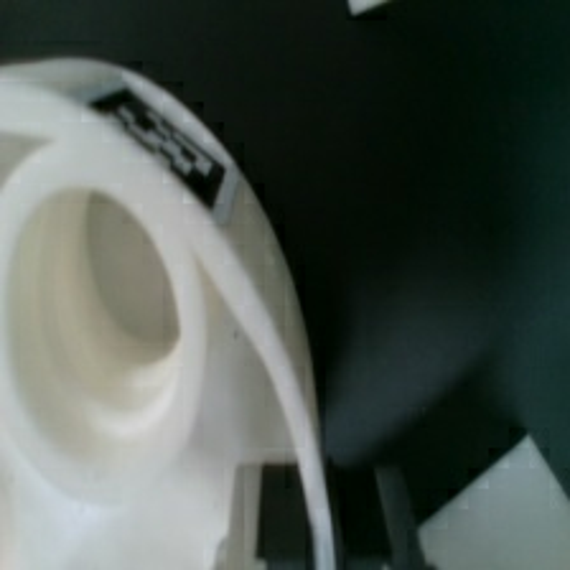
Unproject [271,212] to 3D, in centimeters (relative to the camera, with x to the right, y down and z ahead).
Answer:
(-0.4, -0.8, 8.9)

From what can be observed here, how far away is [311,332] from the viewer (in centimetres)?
9.5

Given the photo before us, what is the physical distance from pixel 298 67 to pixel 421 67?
0.085 ft

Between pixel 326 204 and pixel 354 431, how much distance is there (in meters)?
0.03

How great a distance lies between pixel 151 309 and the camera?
78 millimetres

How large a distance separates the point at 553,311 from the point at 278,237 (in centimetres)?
6.8

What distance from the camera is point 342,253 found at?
0.301 ft

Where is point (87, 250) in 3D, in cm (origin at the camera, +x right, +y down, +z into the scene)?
(-3.7, -0.3, 7.5)

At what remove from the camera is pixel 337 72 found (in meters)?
0.08

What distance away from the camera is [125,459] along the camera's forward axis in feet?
0.23

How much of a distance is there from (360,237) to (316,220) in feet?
0.03

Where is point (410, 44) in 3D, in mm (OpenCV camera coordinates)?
(25, -28, 84)

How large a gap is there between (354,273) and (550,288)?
0.05 m

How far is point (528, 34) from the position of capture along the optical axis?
0.278 feet

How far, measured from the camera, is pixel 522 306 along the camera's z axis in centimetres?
9.7

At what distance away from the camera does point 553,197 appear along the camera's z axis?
3.63 inches

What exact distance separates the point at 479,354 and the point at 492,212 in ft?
0.07

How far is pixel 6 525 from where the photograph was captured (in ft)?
0.28
